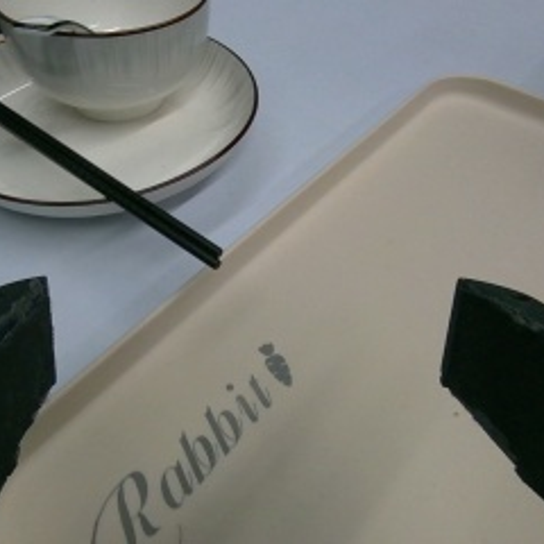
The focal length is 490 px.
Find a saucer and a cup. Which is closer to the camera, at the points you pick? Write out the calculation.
Saucer: pixel (162, 150), depth ≈ 28.2 cm
Cup: pixel (112, 66), depth ≈ 24.0 cm
Comparison: 24.0 < 28.2
Closer to the camera: cup
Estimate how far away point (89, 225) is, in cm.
25.6
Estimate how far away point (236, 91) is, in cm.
29.4
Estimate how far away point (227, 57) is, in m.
0.306
